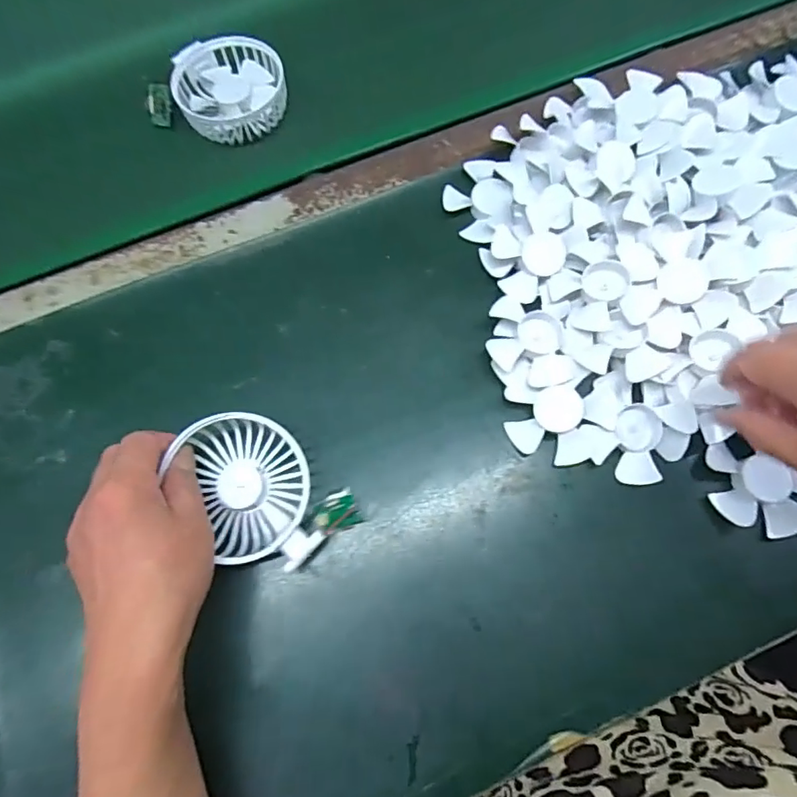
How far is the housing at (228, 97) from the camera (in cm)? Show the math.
Endpoints: (169, 90), (287, 90)
Actual span ≈ 9.9 cm
Span in the image = 287 - 169 = 118 px
Focal length ≈ 530 px
Depth = focal length · actual span / span in the image = 530 · 9.9 / 118 = 44.5 cm
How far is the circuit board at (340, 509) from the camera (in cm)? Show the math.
Endpoints: (312, 522), (357, 504)
Actual span ≈ 3.1 cm
Span in the image = √((357 - 312)² + (522 - 504)²) = 48 px
Depth = focal length · actual span / span in the image = 530 · 3.1 / 48 = 34.2 cm
